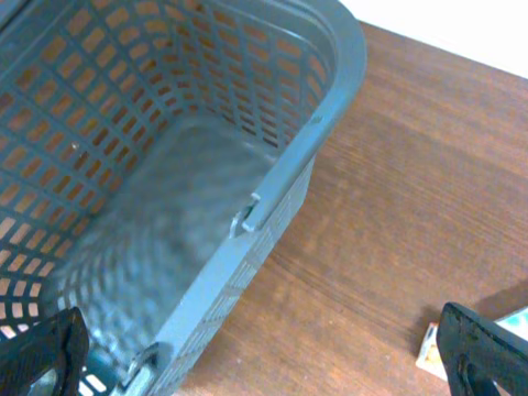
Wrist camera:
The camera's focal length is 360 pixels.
Quick one: is the gray basket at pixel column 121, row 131 leftward of the tool tip? Answer yes or no.
Yes.
How far must I push the gripper forward so the fingertips line up with the gray basket?
Around 38.1 cm to go.
